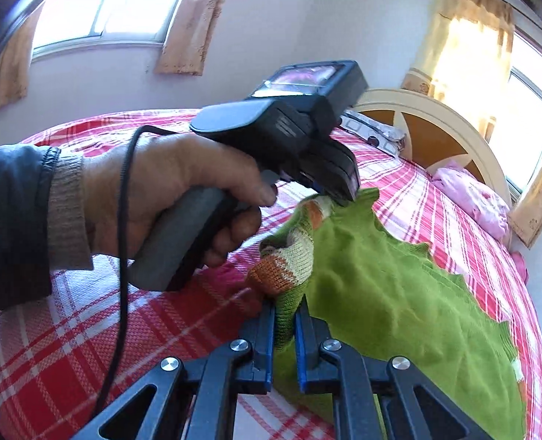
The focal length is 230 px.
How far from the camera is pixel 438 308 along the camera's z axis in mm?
184

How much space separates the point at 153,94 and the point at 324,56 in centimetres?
143.0

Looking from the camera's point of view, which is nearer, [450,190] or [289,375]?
[289,375]

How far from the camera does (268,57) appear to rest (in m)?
1.587

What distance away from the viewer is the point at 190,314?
0.139 m

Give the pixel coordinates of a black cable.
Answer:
(123, 215)

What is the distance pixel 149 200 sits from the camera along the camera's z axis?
107 mm

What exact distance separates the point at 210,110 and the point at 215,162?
0.042m

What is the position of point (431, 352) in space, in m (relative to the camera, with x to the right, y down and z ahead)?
(0.132, 0.106, 0.127)

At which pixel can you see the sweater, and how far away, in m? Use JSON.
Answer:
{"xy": [383, 282], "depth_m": 0.195}

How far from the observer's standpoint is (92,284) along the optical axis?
0.124 m

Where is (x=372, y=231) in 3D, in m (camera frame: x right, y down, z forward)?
(0.135, 0.014, 0.283)

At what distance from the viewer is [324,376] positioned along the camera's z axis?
60 mm

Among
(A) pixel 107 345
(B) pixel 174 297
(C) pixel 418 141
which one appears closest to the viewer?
(A) pixel 107 345

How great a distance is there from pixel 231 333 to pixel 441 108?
69.68 inches

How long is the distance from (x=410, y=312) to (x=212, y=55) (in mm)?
1693

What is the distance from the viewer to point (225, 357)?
6.5 centimetres

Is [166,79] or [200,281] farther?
[166,79]

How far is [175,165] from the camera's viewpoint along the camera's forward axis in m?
0.107
